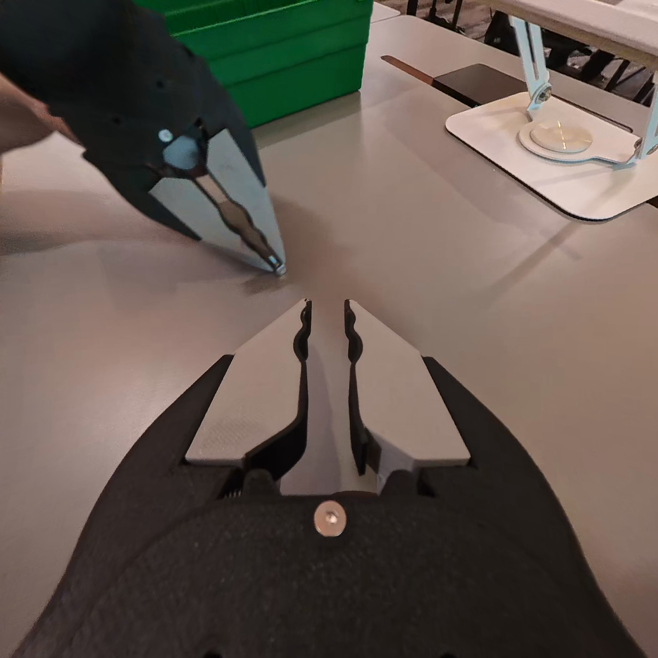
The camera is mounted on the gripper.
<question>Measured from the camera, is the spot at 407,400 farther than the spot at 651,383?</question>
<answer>No</answer>
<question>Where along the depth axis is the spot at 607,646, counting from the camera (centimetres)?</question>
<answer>4 centimetres</answer>
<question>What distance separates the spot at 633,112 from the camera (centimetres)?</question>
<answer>35 centimetres</answer>
